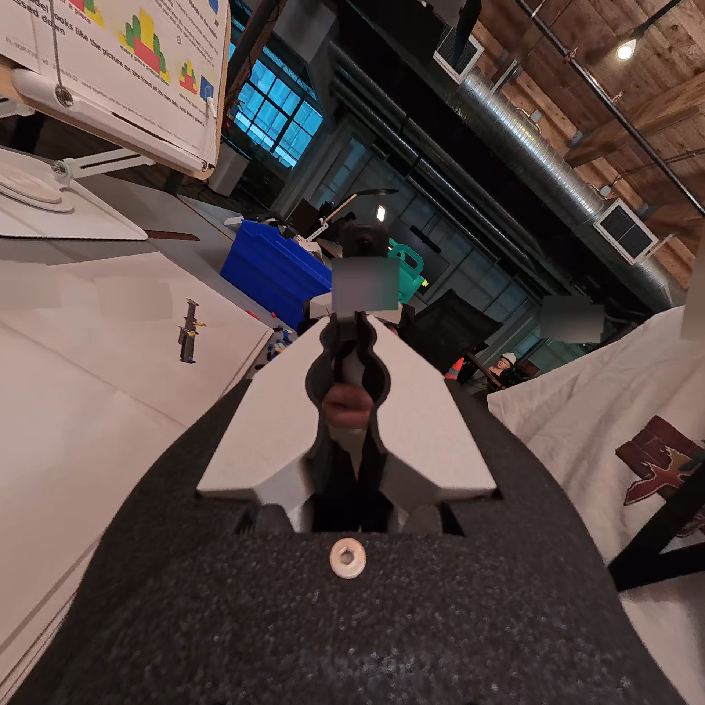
From the lens, the surface at 212,82 is about 0.40 m away.
The z-distance from the camera to the surface at 529,101 is 3.40 m.
The additional distance from the camera to the surface at 427,104, beyond the surface at 620,174, is 0.93 m.
The distance from the camera to the surface at 76,535 comes out to 0.14 m.
Relative to the surface at 317,513, the surface at 506,85 is further back by 3.13 m.
